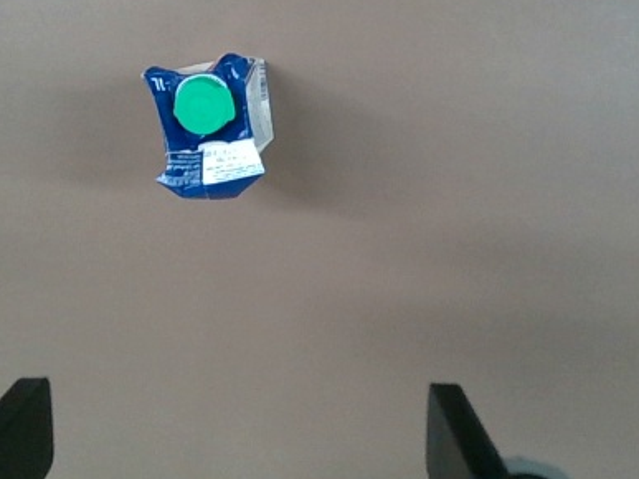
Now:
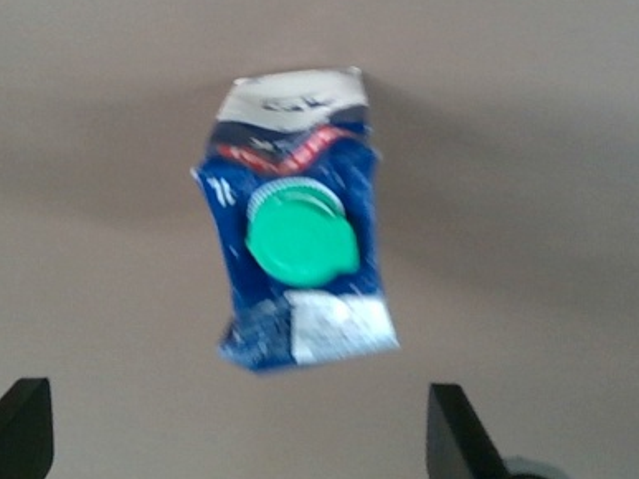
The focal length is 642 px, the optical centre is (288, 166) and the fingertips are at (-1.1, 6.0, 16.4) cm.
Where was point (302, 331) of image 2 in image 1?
[207, 166]
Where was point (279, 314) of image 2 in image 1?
[194, 158]
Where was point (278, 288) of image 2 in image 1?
[193, 141]
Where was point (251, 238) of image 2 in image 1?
[176, 108]
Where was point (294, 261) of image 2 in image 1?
[200, 119]
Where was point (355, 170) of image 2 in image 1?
[235, 73]
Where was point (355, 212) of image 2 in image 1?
[235, 95]
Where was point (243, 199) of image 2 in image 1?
[171, 87]
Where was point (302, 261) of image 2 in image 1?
[205, 119]
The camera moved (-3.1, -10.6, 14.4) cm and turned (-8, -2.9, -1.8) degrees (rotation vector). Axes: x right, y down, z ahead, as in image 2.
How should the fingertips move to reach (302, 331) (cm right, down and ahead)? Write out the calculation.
Same point in image 1: (207, 166)
Lens distortion: small
With the camera's turn undone = (207, 166) rotated by (8, 2.9, 1.8) degrees = (241, 74)
Parallax in y = 74 - 331 = -257 px
Pixels from centre = 74 - 166 = -92 px
Depth = (focal length · move down - pixels from centre · move ahead) / parallax = (642 · (-10.6) - (-92) · 14.4) / (-257) = (-6805.2 - (-1324.8)) / (-257) = -5480.4 / (-257) = 21.3 cm
Right of the camera = (x - centre x) · depth / focal length = (302 - 288) · 21.3 / 642 = 0.5 cm
Down from the camera = (y - centre y) · depth / focal length = (331 - 166) · 21.3 / 642 = 5.5 cm
From the fingertips = (right, down, depth) - fingertips = (0.5, 5.5, 21.3) - (-1.1, 6.0, 16.4) = (1.6, -0.5, 4.9) cm
Would the fingertips close on that exact spot? no
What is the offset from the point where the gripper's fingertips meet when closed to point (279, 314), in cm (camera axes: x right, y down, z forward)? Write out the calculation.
Same point in image 1: (194, 158)
Lens distortion: small
With the camera's turn undone = (194, 158) rotated by (8, 2.9, 1.8) degrees = (228, 65)
Parallax in y = 65 - 314 = -249 px
Pixels from centre = 65 - 166 = -101 px
Depth = (focal length · move down - pixels from centre · move ahead) / parallax = (642 · (-10.6) - (-101) · 14.4) / (-249) = (-6805.2 - (-1454.4)) / (-249) = -5350.8 / (-249) = 21.5 cm
Right of the camera = (x - centre x) · depth / focal length = (279 - 288) · 21.5 / 642 = -0.3 cm
Down from the camera = (y - centre y) · depth / focal length = (314 - 166) · 21.5 / 642 = 5.0 cm
From the fingertips = (right, down, depth) - fingertips = (-0.3, 5.0, 21.5) - (-1.1, 6.0, 16.4) = (0.8, -1.0, 5.1) cm
Would the fingertips close on that exact spot? no
